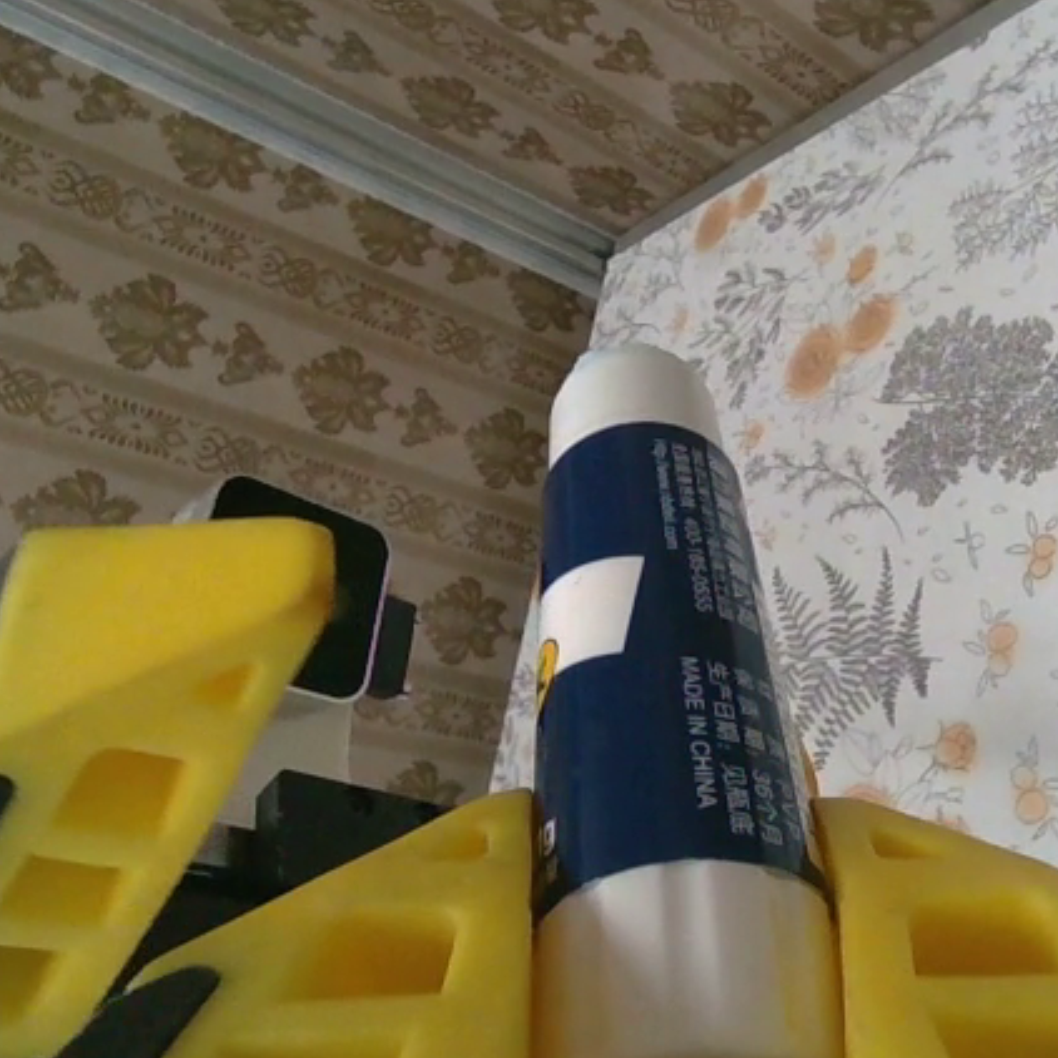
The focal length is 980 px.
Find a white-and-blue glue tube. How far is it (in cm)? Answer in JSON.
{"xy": [683, 923], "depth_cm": 6.9}
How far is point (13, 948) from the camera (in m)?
0.104
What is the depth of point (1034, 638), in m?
0.352
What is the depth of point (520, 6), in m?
0.594
